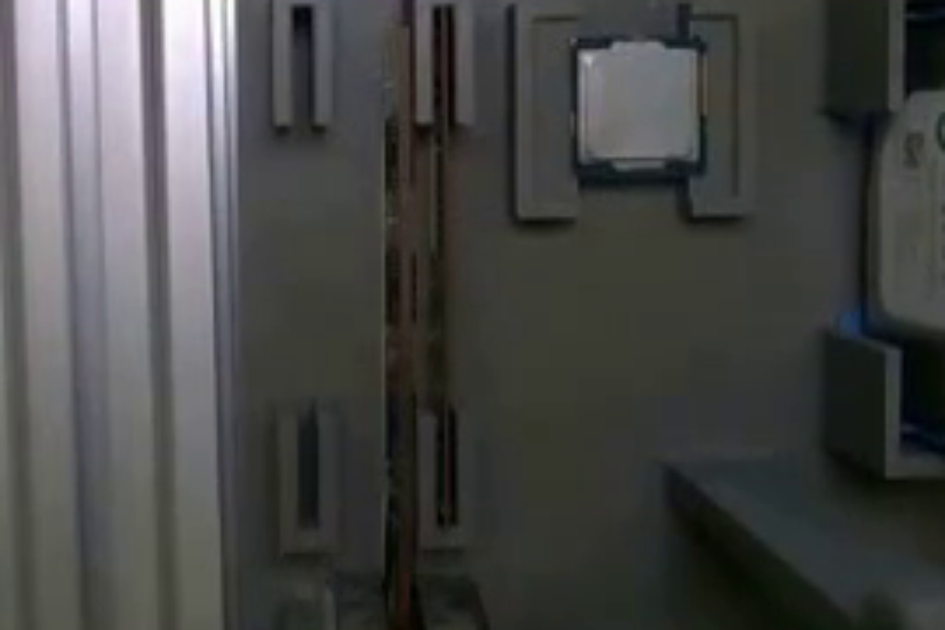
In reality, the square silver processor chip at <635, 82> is 1.3 in wide.
